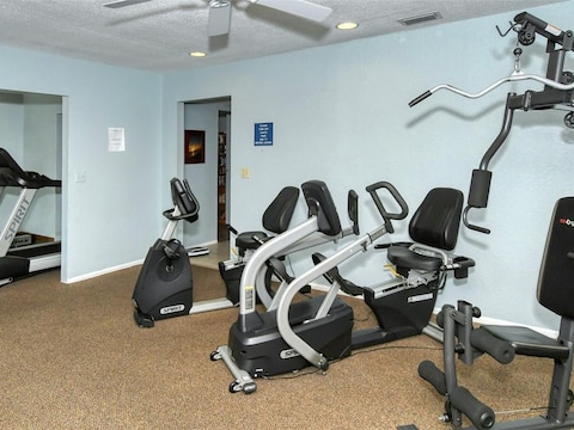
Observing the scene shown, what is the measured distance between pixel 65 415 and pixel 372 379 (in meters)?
1.76

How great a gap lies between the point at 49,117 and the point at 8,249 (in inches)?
82.4

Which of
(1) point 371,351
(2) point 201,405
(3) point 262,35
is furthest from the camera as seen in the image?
(3) point 262,35

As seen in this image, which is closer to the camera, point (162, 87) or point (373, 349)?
point (373, 349)

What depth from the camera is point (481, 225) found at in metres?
3.87

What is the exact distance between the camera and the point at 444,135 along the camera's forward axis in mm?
3984

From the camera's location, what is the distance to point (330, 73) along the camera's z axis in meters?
4.52

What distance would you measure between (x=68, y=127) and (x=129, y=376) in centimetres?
306

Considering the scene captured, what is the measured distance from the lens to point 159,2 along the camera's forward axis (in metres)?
3.10

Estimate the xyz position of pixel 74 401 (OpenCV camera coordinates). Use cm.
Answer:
(-118, 104, 255)

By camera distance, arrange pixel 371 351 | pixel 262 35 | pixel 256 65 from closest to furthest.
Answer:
pixel 371 351
pixel 262 35
pixel 256 65

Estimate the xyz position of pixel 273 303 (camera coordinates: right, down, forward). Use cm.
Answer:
(-10, 62, 329)

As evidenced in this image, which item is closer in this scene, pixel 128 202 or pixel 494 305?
pixel 494 305

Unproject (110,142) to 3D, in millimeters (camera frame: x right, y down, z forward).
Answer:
(-2025, -830, 5287)

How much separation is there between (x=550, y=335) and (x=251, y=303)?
2.34 meters

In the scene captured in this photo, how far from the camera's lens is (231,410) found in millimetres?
2516

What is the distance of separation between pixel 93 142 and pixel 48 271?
160cm

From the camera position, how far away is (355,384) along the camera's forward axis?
285cm

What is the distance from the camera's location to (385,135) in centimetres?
426

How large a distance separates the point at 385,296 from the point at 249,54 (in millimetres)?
2830

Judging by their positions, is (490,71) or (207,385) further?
(490,71)

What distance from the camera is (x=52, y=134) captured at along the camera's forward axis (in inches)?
250

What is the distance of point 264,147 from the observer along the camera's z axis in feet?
16.5
